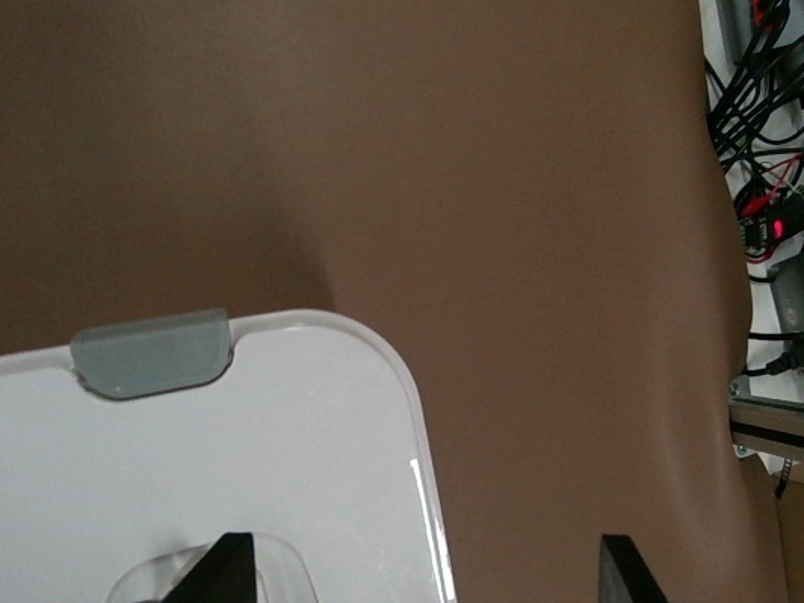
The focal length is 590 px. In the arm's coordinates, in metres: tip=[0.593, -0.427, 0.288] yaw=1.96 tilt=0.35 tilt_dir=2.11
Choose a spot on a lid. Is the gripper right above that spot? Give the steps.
Lid: pixel (299, 451)
Where the gripper would land: (351, 461)
Gap right in the picture ~ -0.025 m
Gap up in the picture ~ 0.007 m
Picture right, in the arm's axes = (cos(yaw), sin(yaw)) = (cos(1.96), sin(1.96)) = (-0.379, 0.925)
Picture up, in the arm's axes = (-sin(yaw), cos(yaw)) = (-0.925, -0.379)
Move = gap right * picture right + gap up * picture up = -0.025 * (-0.379, 0.925) + 0.007 * (-0.925, -0.379) = (0.003, -0.026) m
Target = tip + move = (0.593, -0.427) + (0.003, -0.026) = (0.596, -0.453) m
Length of the move = sqrt(0.003**2 + (-0.026)**2) = 0.026 m
Lined up (within 0.02 m)? 0.026 >= 0.02, so no
